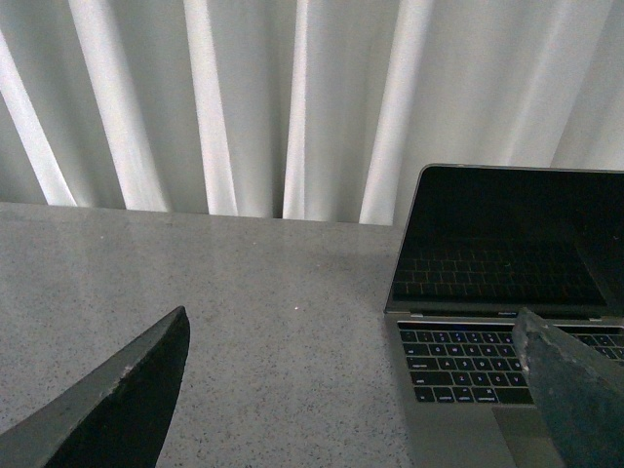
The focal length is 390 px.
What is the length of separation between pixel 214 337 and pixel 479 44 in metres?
0.506

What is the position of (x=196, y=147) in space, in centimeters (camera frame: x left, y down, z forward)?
(18.6, -14.9, 62.4)

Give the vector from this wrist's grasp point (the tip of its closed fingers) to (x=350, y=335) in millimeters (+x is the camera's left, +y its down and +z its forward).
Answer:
(-35, 88, 343)

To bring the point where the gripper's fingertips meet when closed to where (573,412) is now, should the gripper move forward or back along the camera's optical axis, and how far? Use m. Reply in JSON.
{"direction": "back", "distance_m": 0.022}

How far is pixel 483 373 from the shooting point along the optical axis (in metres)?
0.398

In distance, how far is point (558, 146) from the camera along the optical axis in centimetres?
60.2

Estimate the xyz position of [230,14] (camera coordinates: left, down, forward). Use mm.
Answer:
(102, -284, 484)

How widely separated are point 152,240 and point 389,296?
367 millimetres

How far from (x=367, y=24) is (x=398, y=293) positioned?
0.361 meters

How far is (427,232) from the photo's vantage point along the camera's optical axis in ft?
1.250

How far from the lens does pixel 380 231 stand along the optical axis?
642mm

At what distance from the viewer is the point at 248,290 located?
50.3 centimetres

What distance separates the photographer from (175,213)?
66.5 cm

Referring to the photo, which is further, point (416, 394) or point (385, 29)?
point (385, 29)

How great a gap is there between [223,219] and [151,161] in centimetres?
14.6

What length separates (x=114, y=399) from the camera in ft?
0.221

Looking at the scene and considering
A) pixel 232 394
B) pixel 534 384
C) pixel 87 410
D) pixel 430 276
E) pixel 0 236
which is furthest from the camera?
pixel 0 236

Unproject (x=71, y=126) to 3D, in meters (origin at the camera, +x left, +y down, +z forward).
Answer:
(0.387, -0.184, 0.620)

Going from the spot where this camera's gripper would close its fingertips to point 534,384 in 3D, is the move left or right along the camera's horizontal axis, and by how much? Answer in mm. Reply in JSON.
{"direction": "right", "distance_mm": 44}

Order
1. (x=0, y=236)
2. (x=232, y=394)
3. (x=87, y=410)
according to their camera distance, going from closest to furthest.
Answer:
(x=87, y=410) < (x=232, y=394) < (x=0, y=236)

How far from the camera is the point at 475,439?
13.31 inches

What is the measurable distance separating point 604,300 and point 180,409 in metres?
0.485

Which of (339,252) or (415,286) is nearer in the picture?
(415,286)

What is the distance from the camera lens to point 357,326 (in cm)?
45.8

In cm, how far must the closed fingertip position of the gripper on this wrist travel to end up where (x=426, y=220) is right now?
29.1

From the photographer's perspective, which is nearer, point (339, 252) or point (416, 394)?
point (416, 394)
